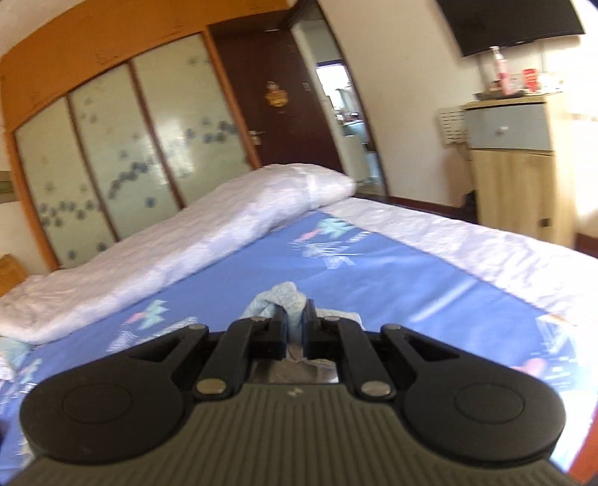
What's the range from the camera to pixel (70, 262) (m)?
~1.866 m.
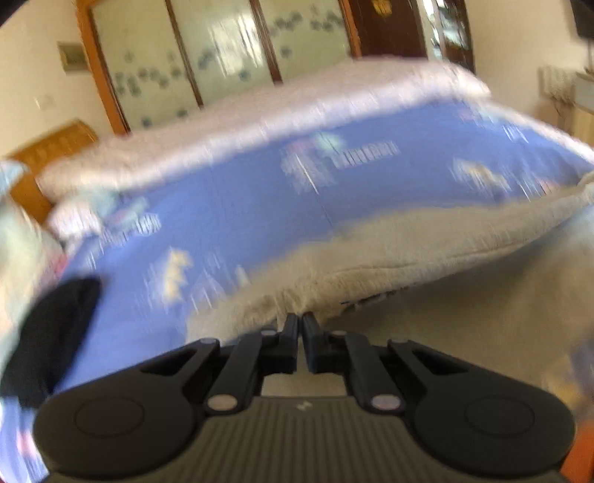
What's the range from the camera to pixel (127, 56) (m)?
~1.422 m.
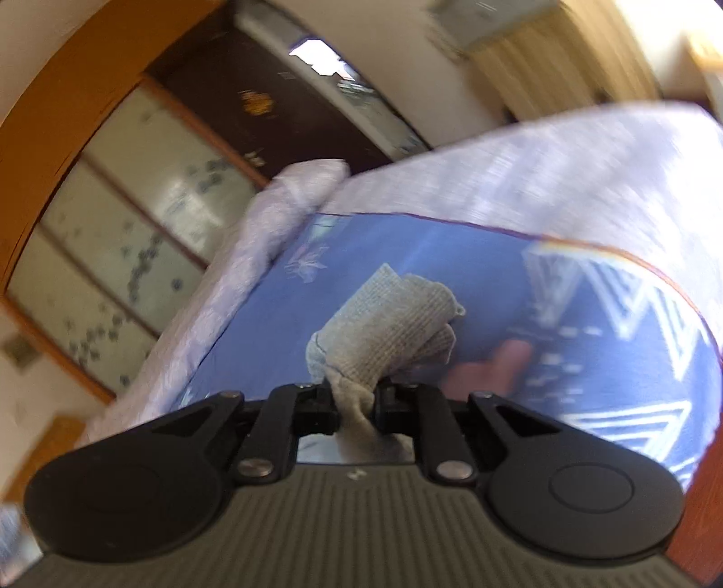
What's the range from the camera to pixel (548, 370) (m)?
~0.149 m.
